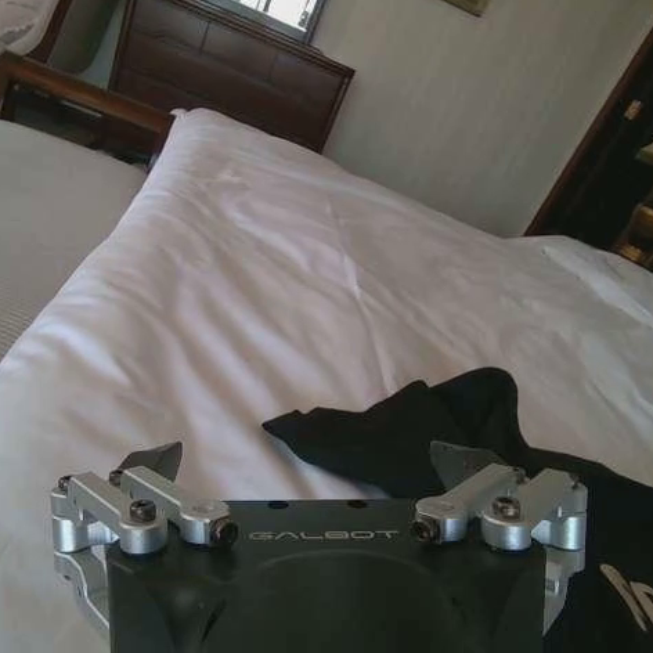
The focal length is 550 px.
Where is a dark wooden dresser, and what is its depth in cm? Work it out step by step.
Position in the image: (187, 54)
Edge pixels: (121, 38), (341, 97)
Size in the image = √((341 - 121)² + (97 - 38)²) = 228 px
Actual size ≈ 112.1 cm
Depth = focal length × actual size / size in the image = 550 × 112.1 / 228 = 270.4 cm
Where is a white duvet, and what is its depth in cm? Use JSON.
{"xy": [264, 285], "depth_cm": 61.8}
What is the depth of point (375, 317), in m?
0.619
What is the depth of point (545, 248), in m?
1.659
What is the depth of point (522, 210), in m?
3.580
